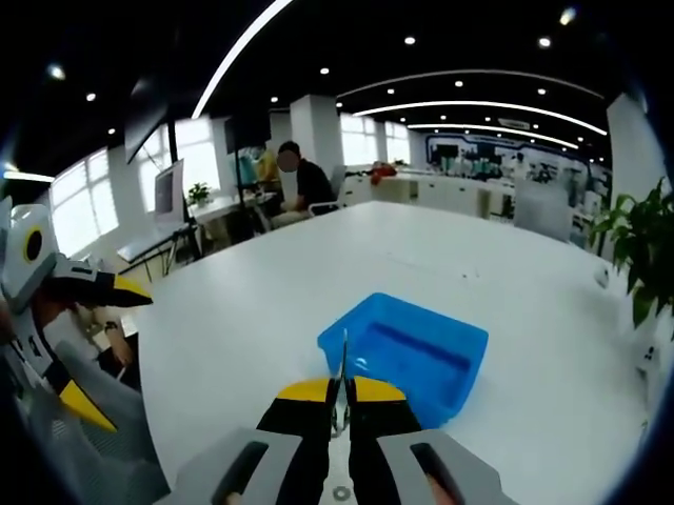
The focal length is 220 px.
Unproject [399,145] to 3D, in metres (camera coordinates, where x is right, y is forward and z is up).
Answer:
(1.699, 5.458, 3.490)

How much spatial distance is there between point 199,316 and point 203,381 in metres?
0.17

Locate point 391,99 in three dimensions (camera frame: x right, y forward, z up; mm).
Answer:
(1138, 3771, 3743)

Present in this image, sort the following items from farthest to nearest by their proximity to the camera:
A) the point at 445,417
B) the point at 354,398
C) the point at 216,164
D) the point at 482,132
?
the point at 482,132 → the point at 216,164 → the point at 445,417 → the point at 354,398

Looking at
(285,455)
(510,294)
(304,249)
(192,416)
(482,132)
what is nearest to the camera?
(285,455)

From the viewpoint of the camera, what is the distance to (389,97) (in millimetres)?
3670

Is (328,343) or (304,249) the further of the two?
(304,249)

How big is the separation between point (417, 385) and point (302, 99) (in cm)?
438.3

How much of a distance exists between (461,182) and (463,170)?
2.90 m

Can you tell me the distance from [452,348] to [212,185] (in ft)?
15.10

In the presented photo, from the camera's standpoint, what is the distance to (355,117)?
15.740 feet

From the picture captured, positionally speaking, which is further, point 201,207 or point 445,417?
point 201,207

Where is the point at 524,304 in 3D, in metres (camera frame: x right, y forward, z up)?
(0.346, 0.305, -0.067)

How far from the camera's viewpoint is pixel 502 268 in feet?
1.39

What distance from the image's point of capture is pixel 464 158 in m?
4.24

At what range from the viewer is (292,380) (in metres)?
0.24

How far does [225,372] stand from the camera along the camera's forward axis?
9.87 inches

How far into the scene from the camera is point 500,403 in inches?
6.61

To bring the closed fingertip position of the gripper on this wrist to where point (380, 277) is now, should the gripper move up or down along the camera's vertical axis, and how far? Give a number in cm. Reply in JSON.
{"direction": "up", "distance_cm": 4.4}

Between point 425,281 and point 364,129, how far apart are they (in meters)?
6.00

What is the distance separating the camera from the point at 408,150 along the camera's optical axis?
18.240 feet

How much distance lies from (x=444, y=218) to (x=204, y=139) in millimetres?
4435

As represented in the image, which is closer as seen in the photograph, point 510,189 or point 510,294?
point 510,294

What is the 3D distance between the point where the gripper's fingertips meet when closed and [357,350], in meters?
0.16

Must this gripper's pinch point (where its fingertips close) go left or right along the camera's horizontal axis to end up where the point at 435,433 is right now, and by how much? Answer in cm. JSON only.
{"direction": "right", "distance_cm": 2.7}

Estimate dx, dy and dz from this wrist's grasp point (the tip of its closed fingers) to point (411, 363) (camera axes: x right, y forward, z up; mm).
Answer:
(85, 123, -56)

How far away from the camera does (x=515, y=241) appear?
22.18 inches
